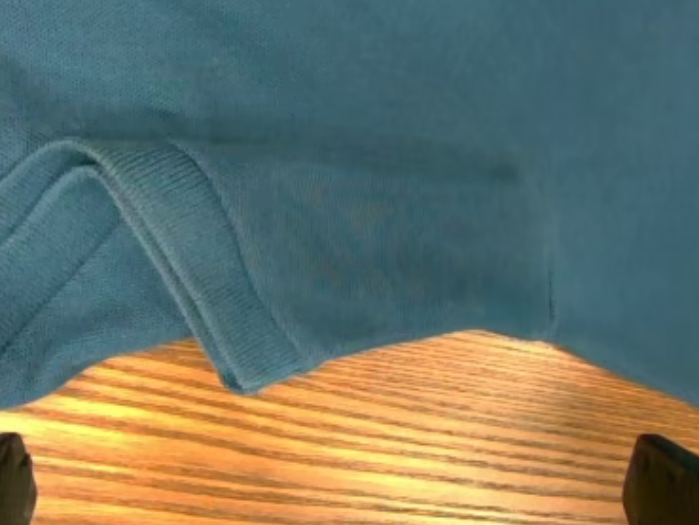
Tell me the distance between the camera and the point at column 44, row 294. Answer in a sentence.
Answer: It's 15.8 cm away.
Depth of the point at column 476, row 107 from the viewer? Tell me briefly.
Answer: 20.1 cm.
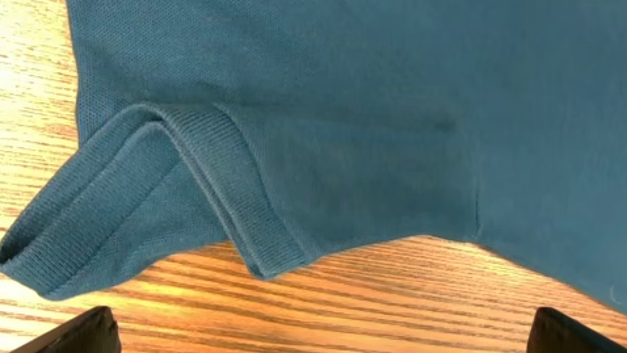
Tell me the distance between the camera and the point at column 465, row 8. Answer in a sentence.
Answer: It's 20.1 cm away.
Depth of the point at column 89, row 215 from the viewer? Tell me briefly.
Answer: 15.6 cm.
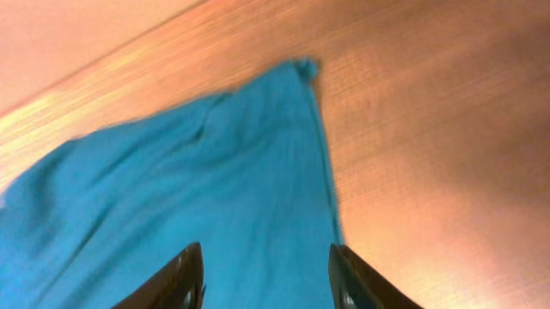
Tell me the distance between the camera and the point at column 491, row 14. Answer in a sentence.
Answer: It's 27.9 cm away.
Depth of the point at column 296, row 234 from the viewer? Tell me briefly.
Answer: 26.9 cm.
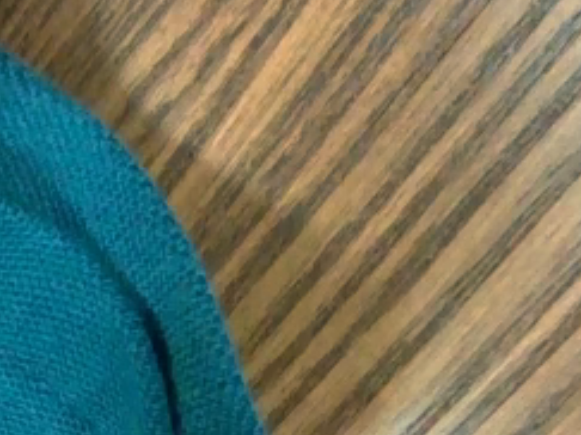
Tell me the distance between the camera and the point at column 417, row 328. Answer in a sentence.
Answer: It's 9.0 cm away.
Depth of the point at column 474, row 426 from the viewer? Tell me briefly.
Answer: 9.3 cm.
